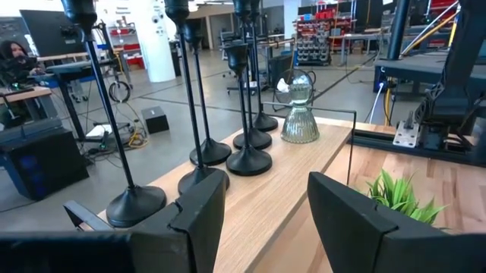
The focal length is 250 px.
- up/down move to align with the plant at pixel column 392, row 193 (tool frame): 3.9 inches down.
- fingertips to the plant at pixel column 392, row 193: 9.4 inches.
